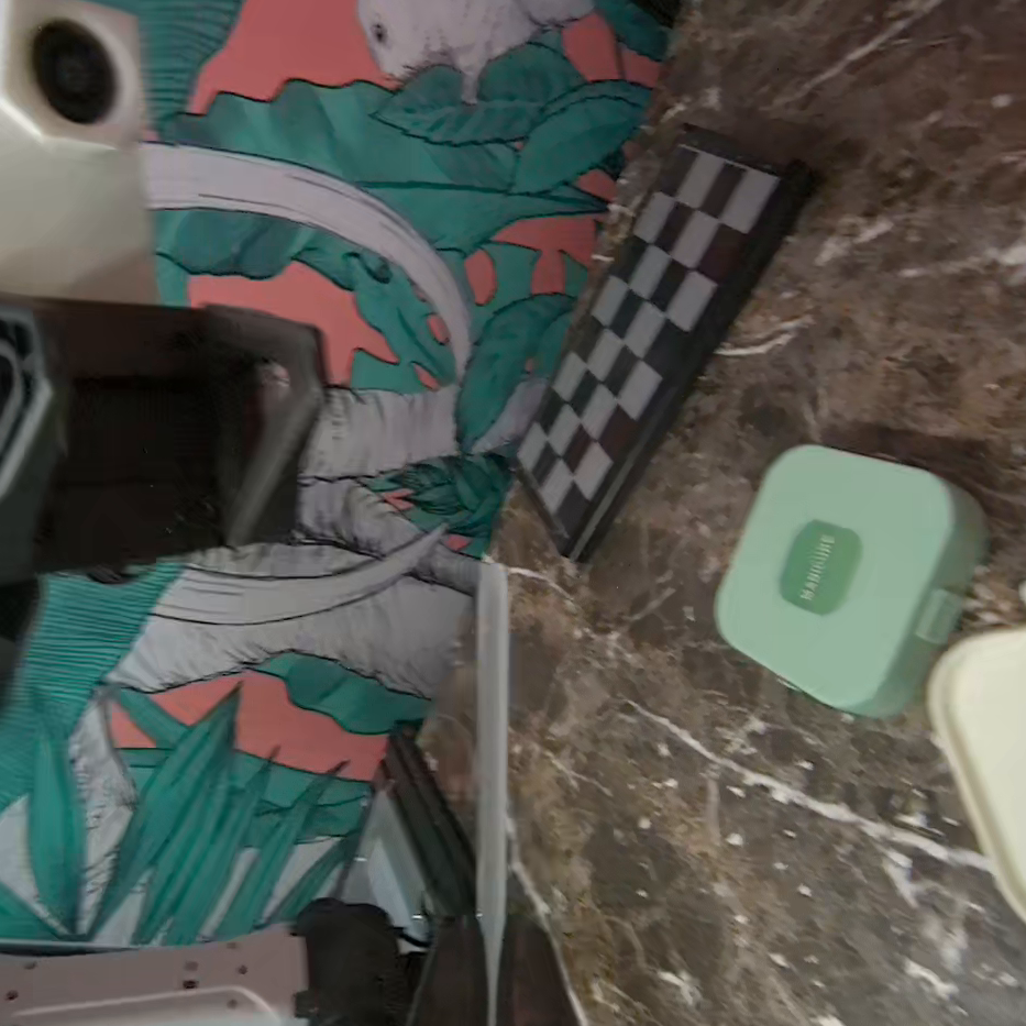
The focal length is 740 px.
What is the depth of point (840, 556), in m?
0.345
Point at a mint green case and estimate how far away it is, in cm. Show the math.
Pixel: (847, 580)
Edge pixels: (741, 534), (958, 621)
Size in pixels = sqrt((958 - 741)^2 + (621 - 534)^2) = 234 px
Real size ≈ 10.8 cm
Distance = focal length * real size / size in pixels = 740 * 10.8 / 234 = 34.2 cm
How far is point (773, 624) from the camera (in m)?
0.370
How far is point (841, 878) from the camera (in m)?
0.335
